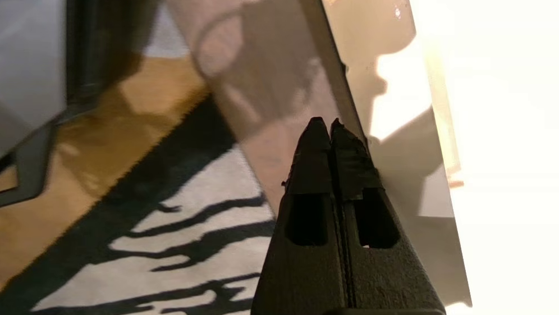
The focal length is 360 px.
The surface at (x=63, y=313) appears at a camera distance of 77 centimeters.
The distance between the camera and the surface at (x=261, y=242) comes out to 66 centimeters.
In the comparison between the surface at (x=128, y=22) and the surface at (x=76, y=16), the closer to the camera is the surface at (x=76, y=16).
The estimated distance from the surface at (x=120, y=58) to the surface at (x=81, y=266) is 43 centimeters.
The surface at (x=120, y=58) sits 50 centimeters from the camera.
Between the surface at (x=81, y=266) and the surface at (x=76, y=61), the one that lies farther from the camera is the surface at (x=81, y=266).
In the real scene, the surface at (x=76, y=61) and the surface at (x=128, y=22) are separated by 12 centimeters, point to point.
